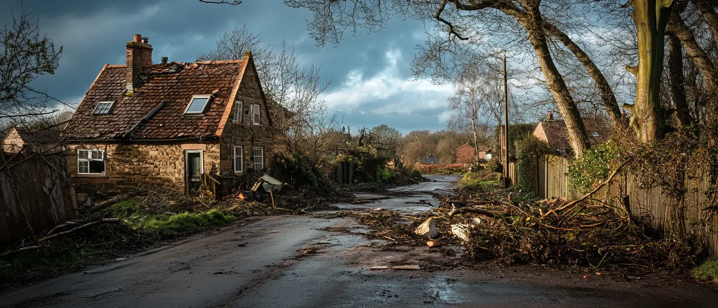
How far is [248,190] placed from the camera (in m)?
21.3

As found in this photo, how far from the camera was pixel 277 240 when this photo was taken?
37.9ft

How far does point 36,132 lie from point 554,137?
44942mm

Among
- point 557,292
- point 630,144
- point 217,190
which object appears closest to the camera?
point 557,292

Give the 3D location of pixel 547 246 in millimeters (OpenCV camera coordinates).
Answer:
(3069, 1508, 8242)

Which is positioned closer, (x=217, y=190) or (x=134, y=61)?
(x=217, y=190)

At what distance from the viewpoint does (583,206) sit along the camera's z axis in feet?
30.3

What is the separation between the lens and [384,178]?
130 feet

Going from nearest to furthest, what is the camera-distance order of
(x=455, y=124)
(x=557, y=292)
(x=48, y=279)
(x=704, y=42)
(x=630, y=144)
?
(x=557, y=292)
(x=48, y=279)
(x=630, y=144)
(x=704, y=42)
(x=455, y=124)

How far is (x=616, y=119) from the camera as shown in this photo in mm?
13438

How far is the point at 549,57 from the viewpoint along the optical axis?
1421cm

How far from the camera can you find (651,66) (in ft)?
34.9

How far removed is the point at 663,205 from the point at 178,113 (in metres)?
19.6

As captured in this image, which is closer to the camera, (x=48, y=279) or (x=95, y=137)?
(x=48, y=279)

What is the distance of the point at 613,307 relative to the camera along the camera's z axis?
18.9 ft

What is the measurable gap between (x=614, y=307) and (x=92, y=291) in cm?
662

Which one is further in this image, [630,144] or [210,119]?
[210,119]

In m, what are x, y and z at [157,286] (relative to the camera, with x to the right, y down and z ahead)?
(-2.78, 1.83, 7.00)

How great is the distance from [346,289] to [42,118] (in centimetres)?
650

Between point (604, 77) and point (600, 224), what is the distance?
28.0 ft

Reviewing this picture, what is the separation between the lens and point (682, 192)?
7.88 m

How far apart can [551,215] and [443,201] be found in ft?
19.4

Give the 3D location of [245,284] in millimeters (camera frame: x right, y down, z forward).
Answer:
(-1563, 1800, 6992)
